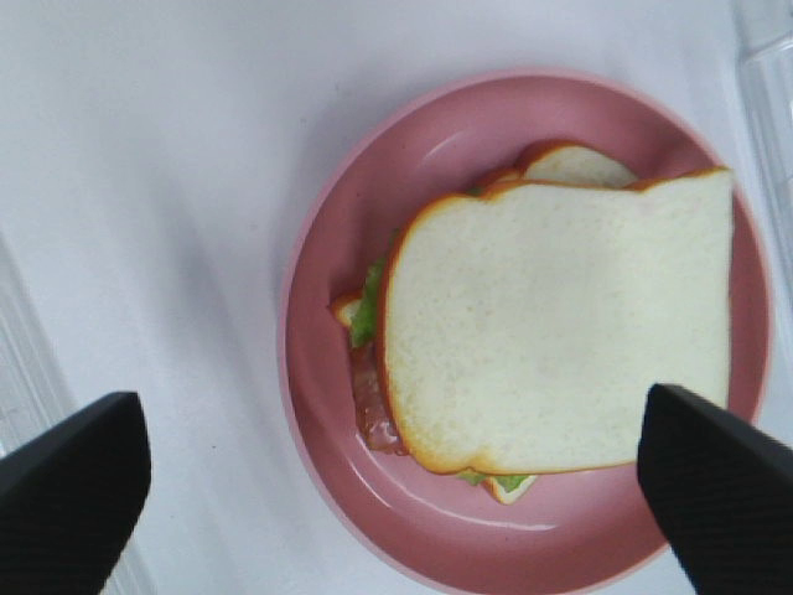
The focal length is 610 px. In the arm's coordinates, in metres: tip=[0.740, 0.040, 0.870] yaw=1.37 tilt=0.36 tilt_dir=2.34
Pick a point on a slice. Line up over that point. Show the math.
Slice: pixel (538, 303)
Where the gripper would land: (321, 328)
Error right in the picture: about 0.069 m
Error up in the picture: about 0.015 m
Picture right, in the arm's axes = (cos(yaw), sin(yaw)) = (cos(1.37), sin(1.37)) = (0.199, 0.980)
Picture up, in the arm's axes = (-sin(yaw), cos(yaw)) = (-0.980, 0.199)
Move = error right * picture right + error up * picture up = 0.069 * (0.199, 0.980) + 0.015 * (-0.980, 0.199) = (-0.001, 0.071) m
Goal = tip + move = (0.740, 0.040) + (-0.001, 0.071) = (0.739, 0.111) m
Distance to move = sqrt((-0.001)^2 + 0.071^2) = 0.071 m
Already lined up (within 0.02 m)? 0.071 >= 0.02, so no
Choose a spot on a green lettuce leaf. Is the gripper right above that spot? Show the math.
Green lettuce leaf: pixel (364, 321)
Where the gripper would land: (321, 328)
Error right in the picture: about 0.013 m
Error up in the picture: about 0.006 m
Picture right, in the arm's axes = (cos(yaw), sin(yaw)) = (cos(1.37), sin(1.37)) = (0.199, 0.980)
Picture up, in the arm's axes = (-sin(yaw), cos(yaw)) = (-0.980, 0.199)
Move = error right * picture right + error up * picture up = 0.013 * (0.199, 0.980) + 0.006 * (-0.980, 0.199) = (-0.003, 0.014) m
Goal = tip + move = (0.740, 0.040) + (-0.003, 0.014) = (0.737, 0.054) m
Distance to move = sqrt((-0.003)^2 + 0.014^2) = 0.014 m
Lined up (within 0.02 m)? 0.014 < 0.02, so yes
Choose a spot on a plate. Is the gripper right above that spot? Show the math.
Plate: pixel (582, 527)
Where the gripper would land: (321, 328)
Error right in the picture: about 0.114 m
Error up in the picture: about -0.089 m
Picture right, in the arm's axes = (cos(yaw), sin(yaw)) = (cos(1.37), sin(1.37)) = (0.199, 0.980)
Picture up, in the arm's axes = (-sin(yaw), cos(yaw)) = (-0.980, 0.199)
Move = error right * picture right + error up * picture up = 0.114 * (0.199, 0.980) + (-0.089) * (-0.980, 0.199) = (0.110, 0.094) m
Goal = tip + move = (0.740, 0.040) + (0.110, 0.094) = (0.850, 0.134) m
Distance to move = sqrt(0.110^2 + 0.094^2) = 0.145 m
Lined up (within 0.02 m)? 0.145 >= 0.02, so no
